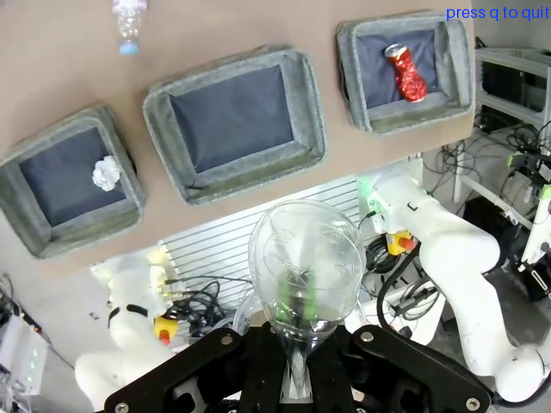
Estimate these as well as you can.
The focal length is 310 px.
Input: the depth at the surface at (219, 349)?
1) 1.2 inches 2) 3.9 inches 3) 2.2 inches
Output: 2
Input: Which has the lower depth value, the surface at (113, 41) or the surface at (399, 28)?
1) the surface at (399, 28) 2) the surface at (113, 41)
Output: 2
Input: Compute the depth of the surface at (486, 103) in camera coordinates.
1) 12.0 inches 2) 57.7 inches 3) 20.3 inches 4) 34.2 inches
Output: 2
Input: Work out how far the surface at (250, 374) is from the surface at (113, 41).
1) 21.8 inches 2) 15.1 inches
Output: 1
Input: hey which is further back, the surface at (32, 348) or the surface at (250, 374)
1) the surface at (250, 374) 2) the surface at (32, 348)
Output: 2
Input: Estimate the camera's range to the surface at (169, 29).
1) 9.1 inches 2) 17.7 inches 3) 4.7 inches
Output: 2
